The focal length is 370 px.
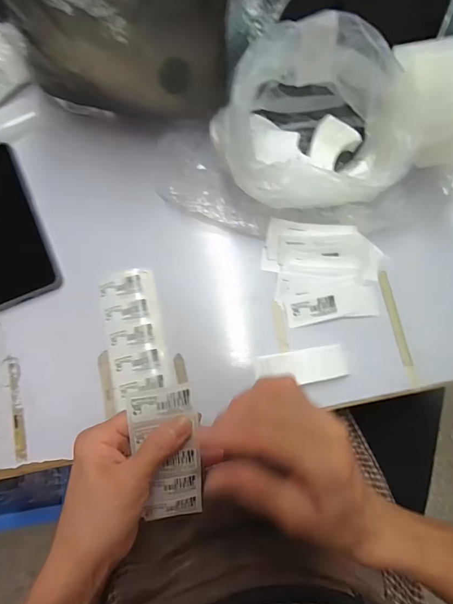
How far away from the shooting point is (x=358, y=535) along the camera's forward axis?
0.218 m

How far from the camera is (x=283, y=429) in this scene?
0.688 ft

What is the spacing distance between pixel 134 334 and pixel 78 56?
236mm

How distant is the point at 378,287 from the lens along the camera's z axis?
1.257ft

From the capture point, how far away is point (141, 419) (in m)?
0.263

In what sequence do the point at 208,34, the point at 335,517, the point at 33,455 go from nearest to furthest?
the point at 335,517, the point at 208,34, the point at 33,455

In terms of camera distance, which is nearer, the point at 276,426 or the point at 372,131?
the point at 276,426

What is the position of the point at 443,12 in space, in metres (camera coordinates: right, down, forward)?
(0.201, -0.267, 0.356)

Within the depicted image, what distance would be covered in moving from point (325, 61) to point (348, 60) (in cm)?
2.1

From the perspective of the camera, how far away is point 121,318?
36.2cm

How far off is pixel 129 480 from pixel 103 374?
135 mm

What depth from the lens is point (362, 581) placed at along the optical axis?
32.4 centimetres

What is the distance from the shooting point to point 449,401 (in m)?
1.108

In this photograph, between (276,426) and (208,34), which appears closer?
(276,426)

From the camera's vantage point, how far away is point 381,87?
32.1 cm

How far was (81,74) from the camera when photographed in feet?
1.069

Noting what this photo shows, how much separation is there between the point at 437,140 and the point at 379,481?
1.116 ft

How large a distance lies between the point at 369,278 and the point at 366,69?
18.4cm

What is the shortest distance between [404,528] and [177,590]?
21.9 centimetres

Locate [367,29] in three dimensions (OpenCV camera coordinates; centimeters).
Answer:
(10.7, -20.6, 29.1)

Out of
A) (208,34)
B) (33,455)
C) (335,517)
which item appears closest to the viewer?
(335,517)

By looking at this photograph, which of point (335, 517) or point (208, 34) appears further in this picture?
point (208, 34)

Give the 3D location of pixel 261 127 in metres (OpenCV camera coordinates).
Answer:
(0.035, -0.172, 0.374)
